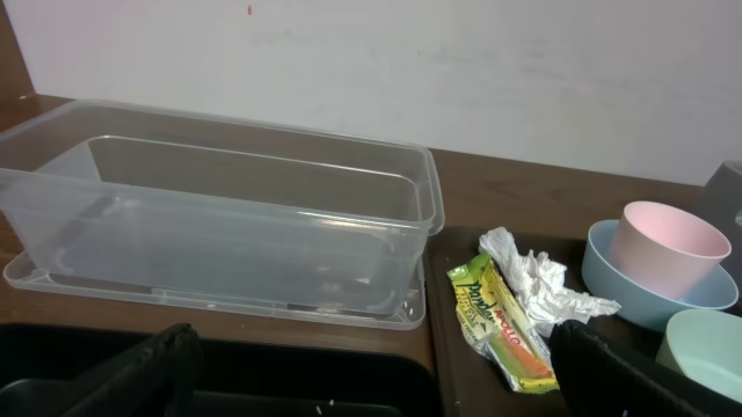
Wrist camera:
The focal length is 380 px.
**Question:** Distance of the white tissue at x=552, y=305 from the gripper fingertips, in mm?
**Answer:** 272 mm.

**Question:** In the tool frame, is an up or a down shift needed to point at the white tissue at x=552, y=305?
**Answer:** Down.

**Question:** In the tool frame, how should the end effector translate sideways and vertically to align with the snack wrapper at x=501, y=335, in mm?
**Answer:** 101 mm right; 148 mm down.

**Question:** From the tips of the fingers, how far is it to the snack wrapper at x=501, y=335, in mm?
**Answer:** 235 mm.

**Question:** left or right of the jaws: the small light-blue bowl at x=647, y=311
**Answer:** Right.

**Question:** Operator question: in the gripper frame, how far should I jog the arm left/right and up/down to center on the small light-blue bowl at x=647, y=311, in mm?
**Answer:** 229 mm right; 141 mm down.

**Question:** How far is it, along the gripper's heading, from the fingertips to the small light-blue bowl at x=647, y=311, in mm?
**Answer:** 173 mm.

